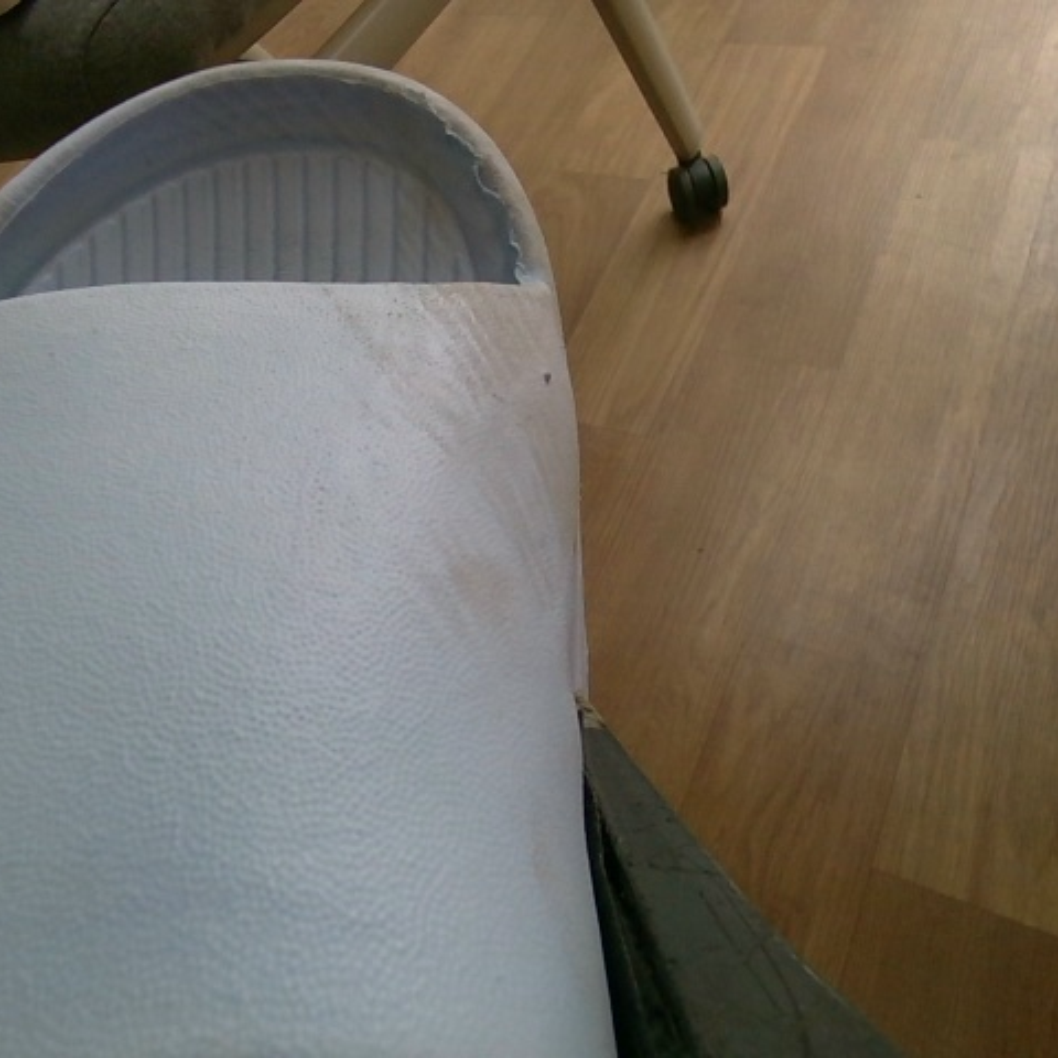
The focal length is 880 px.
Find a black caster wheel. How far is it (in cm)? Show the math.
Position in the image: (695, 181)
Edge pixels: (690, 159), (707, 225)
Size in the image = sqrt((707 - 690)^2 + (225 - 159)^2) = 68 px
Actual size: about 5.7 cm
Depth = focal length * actual size / size in the image = 880 * 5.7 / 68 = 73.8 cm
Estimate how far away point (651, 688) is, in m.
0.575
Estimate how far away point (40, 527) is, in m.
0.066
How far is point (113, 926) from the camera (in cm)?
5.8
